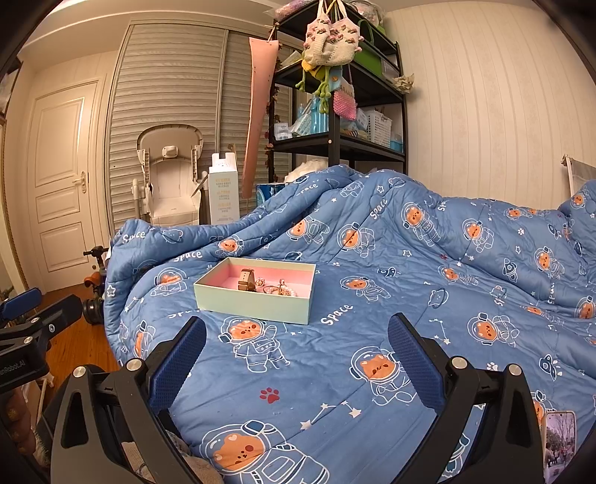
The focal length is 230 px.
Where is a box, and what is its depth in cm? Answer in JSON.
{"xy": [216, 289], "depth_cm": 35.5}
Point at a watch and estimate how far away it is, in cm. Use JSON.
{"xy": [247, 276], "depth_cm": 39.9}
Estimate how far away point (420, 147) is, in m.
1.270
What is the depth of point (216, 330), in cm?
32.1
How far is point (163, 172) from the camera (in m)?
1.319
